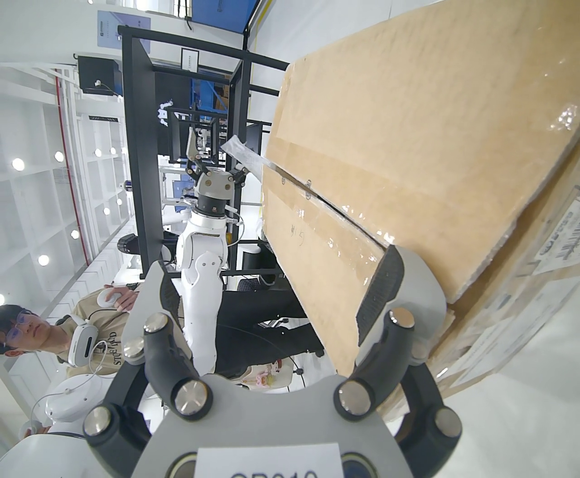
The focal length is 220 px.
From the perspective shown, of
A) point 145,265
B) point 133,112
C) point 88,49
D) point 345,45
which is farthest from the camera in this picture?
point 88,49

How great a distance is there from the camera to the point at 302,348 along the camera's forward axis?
0.94m

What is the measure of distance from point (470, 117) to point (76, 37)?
4862mm

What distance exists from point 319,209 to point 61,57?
15.943 ft

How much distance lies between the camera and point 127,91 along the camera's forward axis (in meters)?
0.62

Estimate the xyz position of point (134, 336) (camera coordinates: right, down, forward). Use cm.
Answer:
(-5.3, 3.5, 8.1)

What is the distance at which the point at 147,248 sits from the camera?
0.83 m

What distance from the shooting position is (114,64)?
302.6cm

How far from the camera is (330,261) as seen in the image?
7.54 inches

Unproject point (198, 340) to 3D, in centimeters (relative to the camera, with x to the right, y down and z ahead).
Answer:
(-17.6, 21.4, 47.5)

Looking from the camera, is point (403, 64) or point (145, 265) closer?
point (403, 64)

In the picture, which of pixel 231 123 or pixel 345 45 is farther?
pixel 231 123

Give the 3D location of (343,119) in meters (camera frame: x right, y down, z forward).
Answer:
(0.044, -0.085, 0.150)

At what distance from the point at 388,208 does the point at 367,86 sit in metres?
0.08

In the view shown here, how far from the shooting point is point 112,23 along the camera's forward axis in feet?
9.08

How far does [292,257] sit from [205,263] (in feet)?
0.85

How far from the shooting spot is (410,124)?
0.12 m

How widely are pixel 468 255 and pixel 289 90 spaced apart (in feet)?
0.85

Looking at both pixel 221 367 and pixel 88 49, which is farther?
pixel 88 49

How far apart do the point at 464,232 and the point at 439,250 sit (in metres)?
0.01

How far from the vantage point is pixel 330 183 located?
0.18 meters

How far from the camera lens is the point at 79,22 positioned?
2.64 meters

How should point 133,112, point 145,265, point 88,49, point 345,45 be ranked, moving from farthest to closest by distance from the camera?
point 88,49
point 145,265
point 133,112
point 345,45
